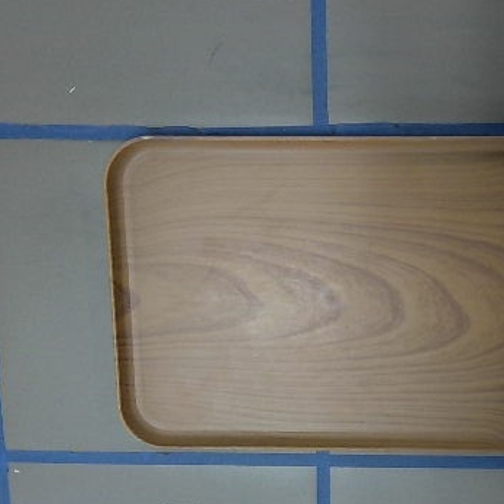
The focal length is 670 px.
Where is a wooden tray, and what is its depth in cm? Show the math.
Position in the image: (338, 293)
Edge pixels: (334, 139), (334, 446)
Size in the image = 446 - 139 = 307 px
True size ~ 22.3 cm
Distance from the camera = focal length * true size / size in the image = 670 * 22.3 / 307 = 48.7 cm
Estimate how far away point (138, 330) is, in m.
0.480
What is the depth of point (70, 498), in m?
0.510
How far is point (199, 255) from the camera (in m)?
0.470
